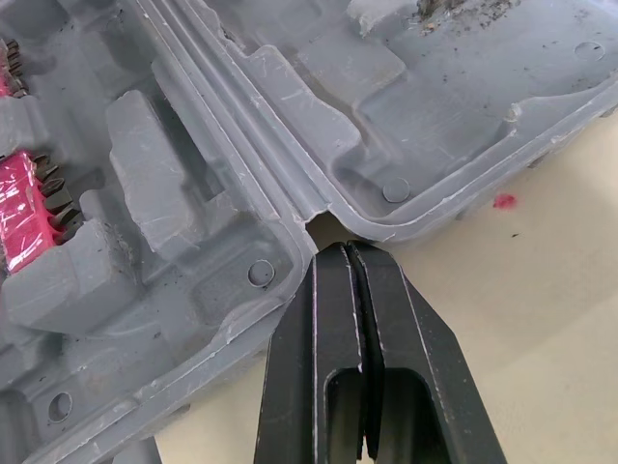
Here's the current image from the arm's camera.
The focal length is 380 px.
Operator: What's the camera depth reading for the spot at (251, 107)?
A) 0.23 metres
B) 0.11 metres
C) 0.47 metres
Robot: B
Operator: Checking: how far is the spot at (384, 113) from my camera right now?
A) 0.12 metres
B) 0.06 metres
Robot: A
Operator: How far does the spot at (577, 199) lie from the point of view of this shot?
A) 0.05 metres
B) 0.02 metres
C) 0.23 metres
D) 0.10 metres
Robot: D
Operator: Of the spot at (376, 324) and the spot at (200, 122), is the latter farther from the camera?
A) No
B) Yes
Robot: B
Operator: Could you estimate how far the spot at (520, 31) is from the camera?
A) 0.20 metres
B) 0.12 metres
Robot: B
